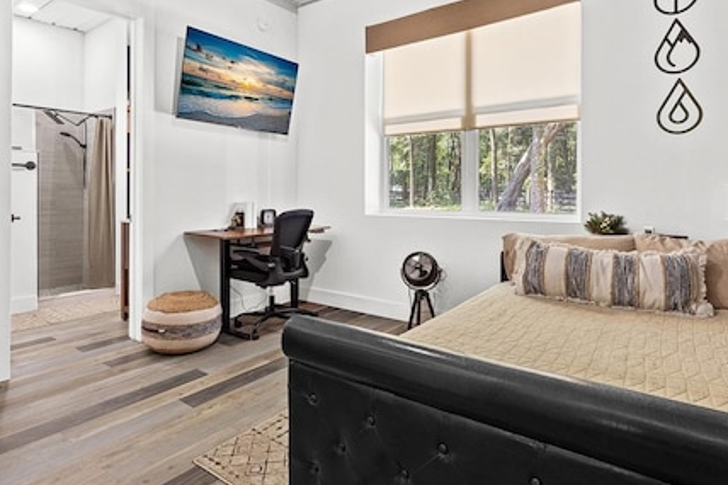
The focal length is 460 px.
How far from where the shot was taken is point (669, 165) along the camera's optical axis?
112 inches

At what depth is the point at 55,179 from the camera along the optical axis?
4.81 m

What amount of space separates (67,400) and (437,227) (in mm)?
2750

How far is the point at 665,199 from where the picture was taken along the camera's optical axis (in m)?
2.88

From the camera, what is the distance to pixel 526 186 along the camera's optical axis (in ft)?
11.6

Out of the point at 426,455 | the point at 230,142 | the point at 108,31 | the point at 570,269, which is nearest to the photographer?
the point at 426,455

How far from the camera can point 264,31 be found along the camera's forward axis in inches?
164

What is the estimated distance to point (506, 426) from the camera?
3.36ft

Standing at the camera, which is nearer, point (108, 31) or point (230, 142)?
point (230, 142)

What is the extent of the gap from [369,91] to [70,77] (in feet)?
12.0

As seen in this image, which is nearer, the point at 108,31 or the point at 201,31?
the point at 201,31

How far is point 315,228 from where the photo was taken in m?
4.22

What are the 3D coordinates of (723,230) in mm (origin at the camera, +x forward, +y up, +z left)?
(2755, 88, -2075)

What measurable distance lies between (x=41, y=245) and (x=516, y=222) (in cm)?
477

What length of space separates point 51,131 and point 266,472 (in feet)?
15.3

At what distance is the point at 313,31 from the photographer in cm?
440

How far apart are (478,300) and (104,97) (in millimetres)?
4871

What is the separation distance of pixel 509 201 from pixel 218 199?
96.9 inches

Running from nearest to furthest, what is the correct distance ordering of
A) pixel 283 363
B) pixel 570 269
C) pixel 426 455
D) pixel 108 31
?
pixel 426 455
pixel 570 269
pixel 283 363
pixel 108 31

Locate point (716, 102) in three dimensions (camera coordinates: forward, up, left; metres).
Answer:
(2.69, 0.83, -2.05)

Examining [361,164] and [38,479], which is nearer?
[38,479]

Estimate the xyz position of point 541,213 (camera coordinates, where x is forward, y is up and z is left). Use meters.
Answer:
(3.47, 0.24, -1.32)

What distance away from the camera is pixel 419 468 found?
1166 millimetres
